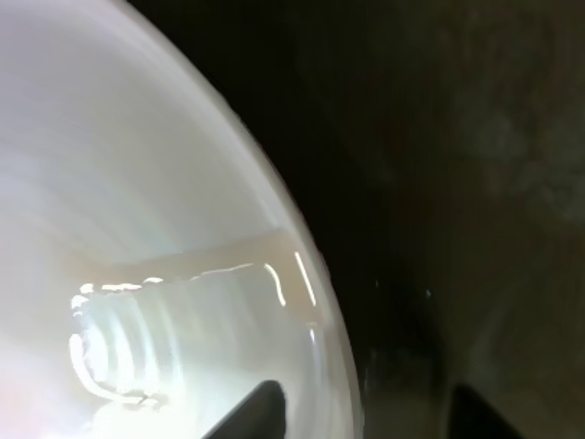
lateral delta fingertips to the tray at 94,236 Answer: Lining my fingers up with the tray at 94,236 takes a sideways move of 64 mm to the left.
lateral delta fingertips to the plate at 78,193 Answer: Lining my fingers up with the plate at 78,193 takes a sideways move of 66 mm to the left.
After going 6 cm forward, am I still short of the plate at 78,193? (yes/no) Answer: No
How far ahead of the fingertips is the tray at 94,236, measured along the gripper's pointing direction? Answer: Ignoring sideways offset, the tray at 94,236 is ahead of the fingertips along the gripper's pointing direction by 28 mm.
